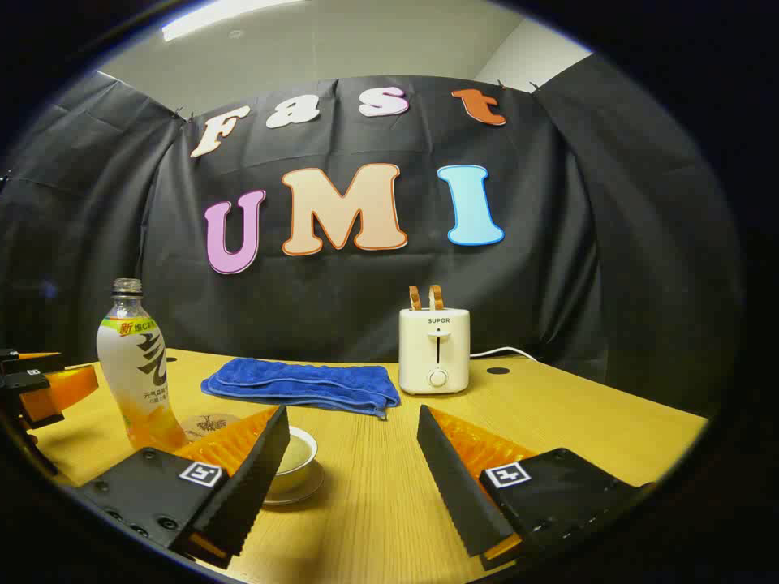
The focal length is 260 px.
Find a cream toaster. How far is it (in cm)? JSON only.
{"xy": [435, 349], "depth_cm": 41.7}
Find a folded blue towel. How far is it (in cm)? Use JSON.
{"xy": [304, 381], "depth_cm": 41.8}
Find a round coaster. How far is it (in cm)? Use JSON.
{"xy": [208, 425], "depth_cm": 26.9}
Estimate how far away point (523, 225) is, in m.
0.629
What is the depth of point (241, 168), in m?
0.956
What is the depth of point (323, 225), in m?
0.821
